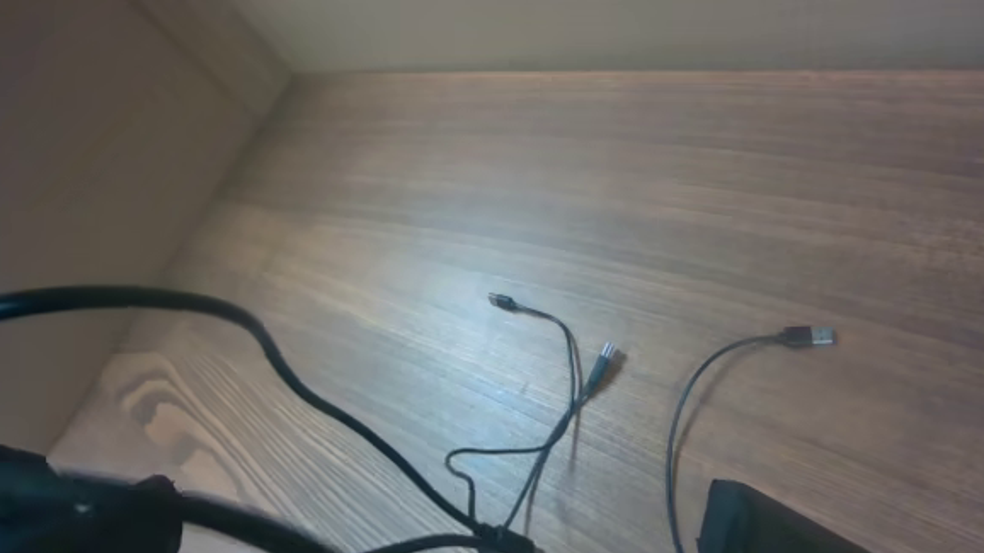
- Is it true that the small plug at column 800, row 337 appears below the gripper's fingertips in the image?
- nope
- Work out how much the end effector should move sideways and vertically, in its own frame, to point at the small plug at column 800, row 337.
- 26.7 cm right, 12.5 cm down
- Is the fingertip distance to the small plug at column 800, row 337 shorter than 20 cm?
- nope
